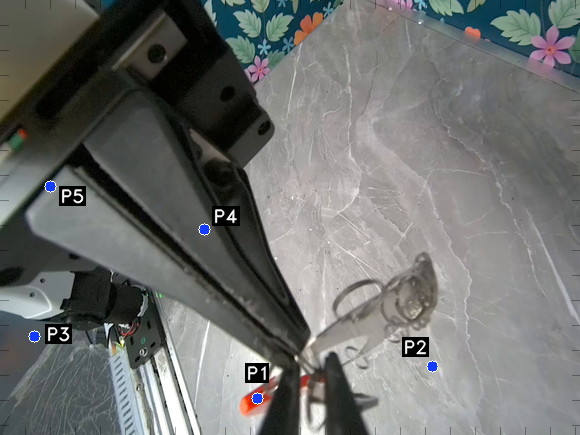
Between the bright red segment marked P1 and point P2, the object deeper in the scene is point P2.
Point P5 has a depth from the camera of 7.4 centimetres.
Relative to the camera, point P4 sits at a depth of 7.6 centimetres.
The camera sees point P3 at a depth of 62.3 centimetres.
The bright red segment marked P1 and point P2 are 25.6 centimetres apart.
